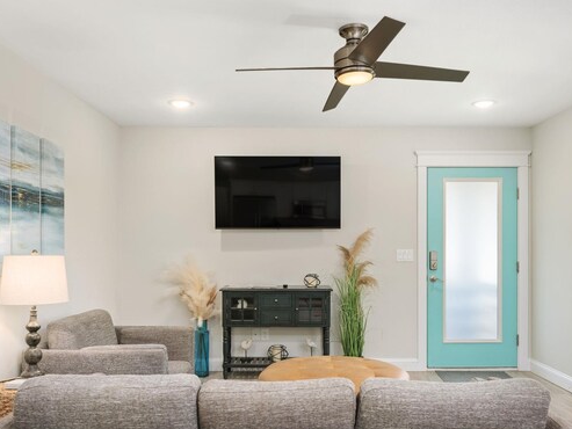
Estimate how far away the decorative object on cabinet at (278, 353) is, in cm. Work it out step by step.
Edges: (267, 353), (289, 353)
True span ≈ 21.9 cm
Span in pixels = 289 - 267 = 22 px
Focal length ≈ 470 px
Depth = focal length · true span / span in pixels = 470 · 21.9 / 22 = 467.9 cm
